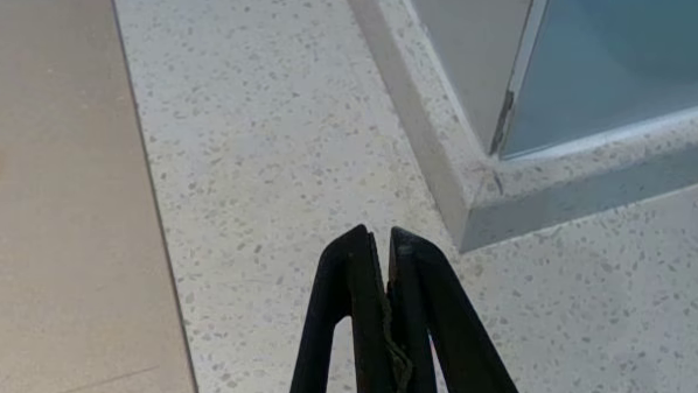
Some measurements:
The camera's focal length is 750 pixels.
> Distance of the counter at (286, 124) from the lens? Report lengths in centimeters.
41 cm.
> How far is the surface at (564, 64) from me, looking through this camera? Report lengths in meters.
0.30 m.
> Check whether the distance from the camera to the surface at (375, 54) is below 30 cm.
No.
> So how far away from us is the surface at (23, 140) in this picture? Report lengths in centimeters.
41 cm.
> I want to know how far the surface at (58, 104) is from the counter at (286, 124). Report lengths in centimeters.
13 cm.
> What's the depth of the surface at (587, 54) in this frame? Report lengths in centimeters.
29 cm.
